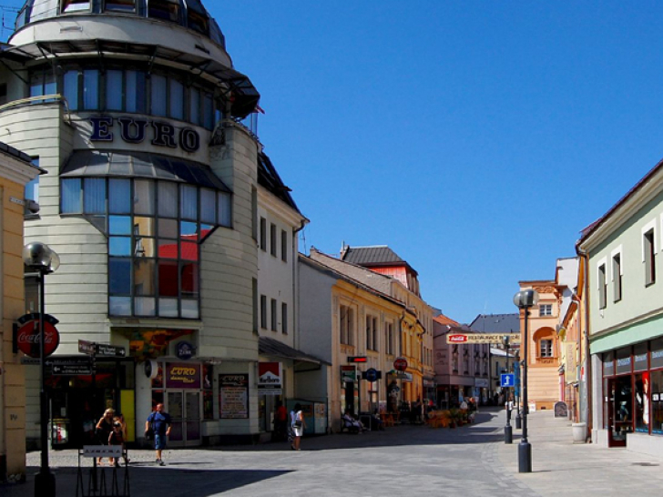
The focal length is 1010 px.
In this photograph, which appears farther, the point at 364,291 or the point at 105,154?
the point at 364,291

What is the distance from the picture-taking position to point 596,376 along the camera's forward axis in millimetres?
32947

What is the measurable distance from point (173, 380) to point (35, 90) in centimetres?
1006

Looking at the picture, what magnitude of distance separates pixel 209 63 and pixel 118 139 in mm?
3911

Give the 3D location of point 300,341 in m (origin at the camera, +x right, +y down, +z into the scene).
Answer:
(-1.41, 4.20, 45.73)

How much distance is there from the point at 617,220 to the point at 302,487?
46.4 feet

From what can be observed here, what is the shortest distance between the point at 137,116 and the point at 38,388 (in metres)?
8.84

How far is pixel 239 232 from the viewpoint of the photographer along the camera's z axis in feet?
111

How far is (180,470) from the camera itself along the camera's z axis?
23.9 meters

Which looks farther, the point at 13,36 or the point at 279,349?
the point at 279,349

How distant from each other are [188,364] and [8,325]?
1360 centimetres

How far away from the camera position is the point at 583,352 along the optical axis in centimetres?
3846

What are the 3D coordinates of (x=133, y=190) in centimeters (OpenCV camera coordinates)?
(-603, -176, 3101)

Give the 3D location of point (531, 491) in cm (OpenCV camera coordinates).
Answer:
(344, 420, 1740)

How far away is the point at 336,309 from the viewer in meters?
46.7

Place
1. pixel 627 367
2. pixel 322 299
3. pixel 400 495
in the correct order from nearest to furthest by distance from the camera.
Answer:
1. pixel 400 495
2. pixel 627 367
3. pixel 322 299

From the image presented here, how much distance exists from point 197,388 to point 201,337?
193cm

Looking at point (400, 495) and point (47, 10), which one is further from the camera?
point (47, 10)

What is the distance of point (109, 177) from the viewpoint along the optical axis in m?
30.7

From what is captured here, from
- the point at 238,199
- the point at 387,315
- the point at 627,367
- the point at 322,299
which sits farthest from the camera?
the point at 387,315

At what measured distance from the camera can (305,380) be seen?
4407 centimetres

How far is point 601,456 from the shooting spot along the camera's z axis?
1038 inches

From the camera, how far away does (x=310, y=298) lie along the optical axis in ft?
150
